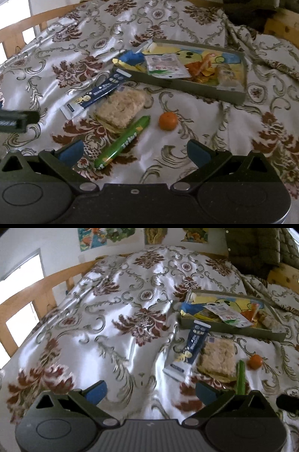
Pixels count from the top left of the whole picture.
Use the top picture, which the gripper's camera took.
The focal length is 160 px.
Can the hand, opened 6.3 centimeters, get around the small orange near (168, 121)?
yes
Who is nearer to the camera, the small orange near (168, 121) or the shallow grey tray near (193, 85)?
The small orange, I think.
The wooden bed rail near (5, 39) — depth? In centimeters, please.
Roughly 46.0 centimeters from the viewpoint.
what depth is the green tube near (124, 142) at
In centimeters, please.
About 26.1 centimeters.
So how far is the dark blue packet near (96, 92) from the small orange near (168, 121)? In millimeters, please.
Around 168 millimeters, point to point.
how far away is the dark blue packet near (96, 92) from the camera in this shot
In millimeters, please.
The depth is 348 millimeters.
